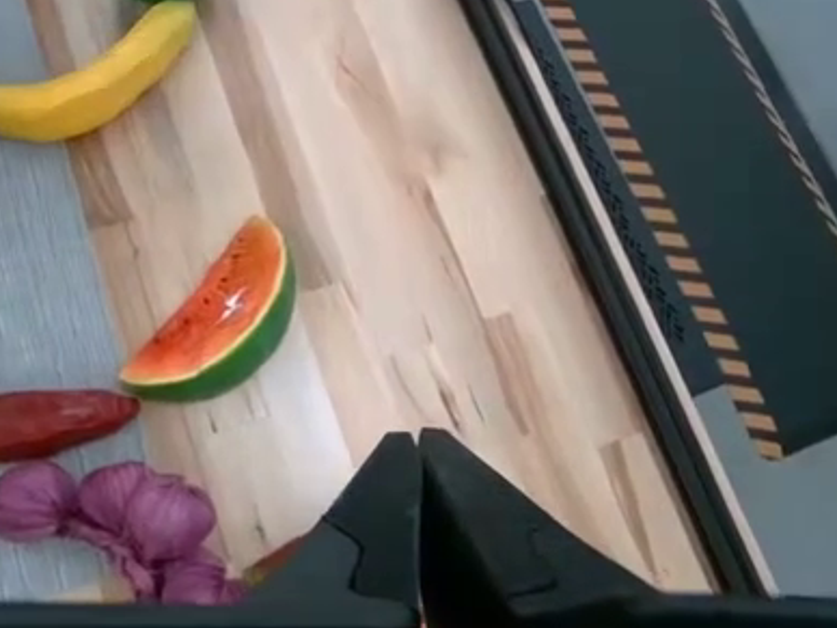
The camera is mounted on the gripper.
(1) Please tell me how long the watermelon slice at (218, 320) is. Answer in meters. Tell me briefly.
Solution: I'd put the watermelon slice at (218, 320) at 0.126 m.
